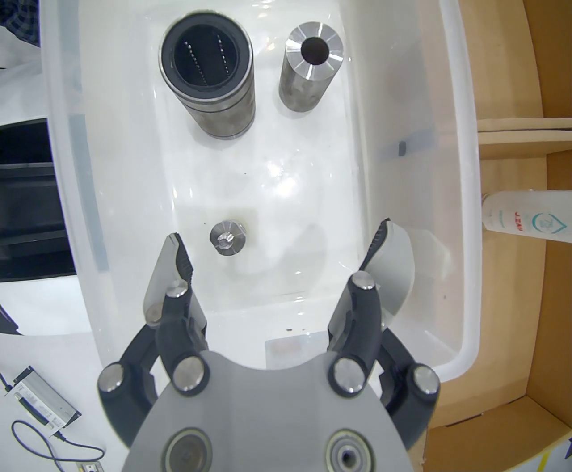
Input: What's the camera's distance to pixel <424, 170>? A rough figure will do. Spell it out.
Output: One hundred twenty-two millimetres.
Input: Pixel <54, 318> — depth? A rough figure will do. Spell it out.
Output: Four hundred thirty-four millimetres.
Input: Give the depth of pixel <406, 145> relative to the camera. A rough figure will do. Spell it out.
Output: One hundred thirty-four millimetres.
Input: How far into the scene is pixel <330, 188>, counting from the camera? A rough figure will do. Spell it out.
Output: One hundred ninety-two millimetres.
Input: Say which is more distant from the camera: pixel <413, 222> or pixel <67, 139>.
Output: Pixel <413, 222>.
Input: Quick sanity check: pixel <486, 313> more than 500 millimetres out from the camera? Write 1 for yes and 0 for no.
Output: 0
